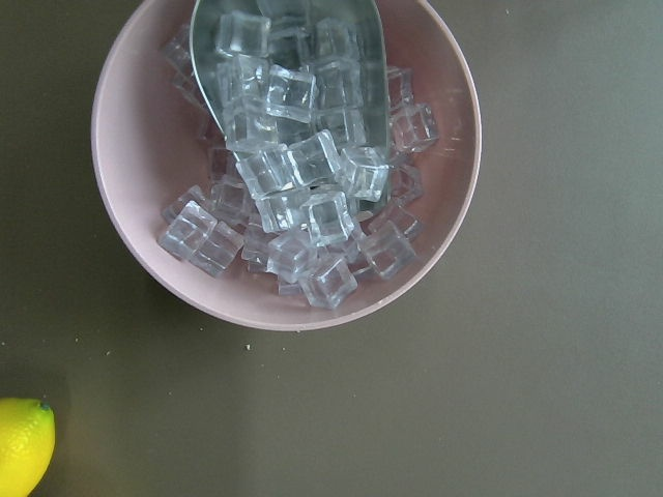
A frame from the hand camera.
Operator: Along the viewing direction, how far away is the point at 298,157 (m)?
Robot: ~0.254 meters
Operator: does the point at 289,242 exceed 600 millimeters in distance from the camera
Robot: No
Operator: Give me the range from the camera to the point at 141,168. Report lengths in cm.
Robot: ~27.4 centimeters
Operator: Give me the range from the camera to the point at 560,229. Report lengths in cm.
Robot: ~35.1 centimeters
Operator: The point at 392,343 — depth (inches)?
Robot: ~13.7 inches
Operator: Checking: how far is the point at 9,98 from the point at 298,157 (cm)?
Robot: ~23.1 centimeters
